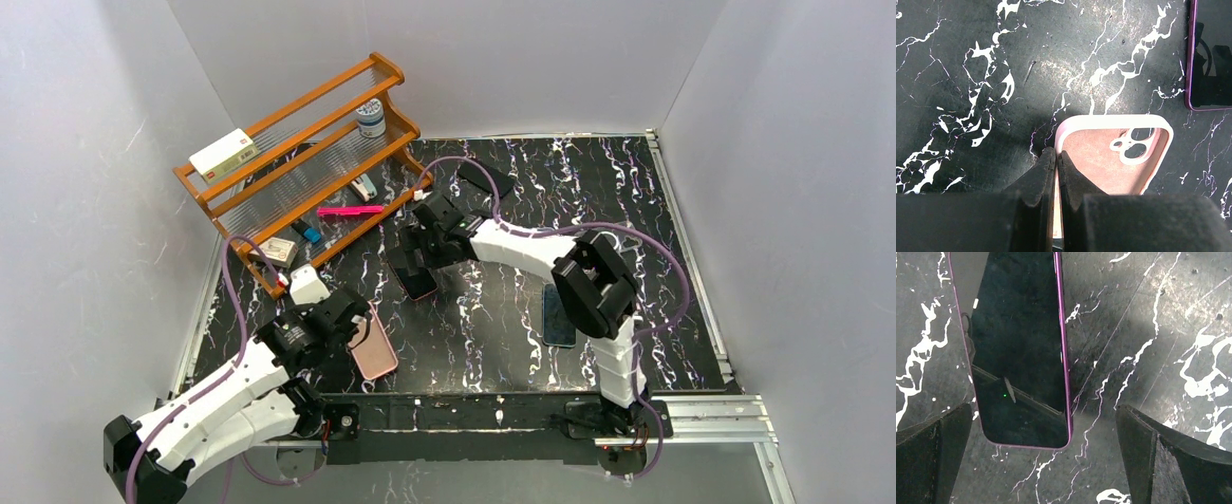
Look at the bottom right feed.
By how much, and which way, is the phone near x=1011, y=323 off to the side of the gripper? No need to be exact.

Left 2cm.

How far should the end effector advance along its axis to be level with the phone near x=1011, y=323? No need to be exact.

5cm.

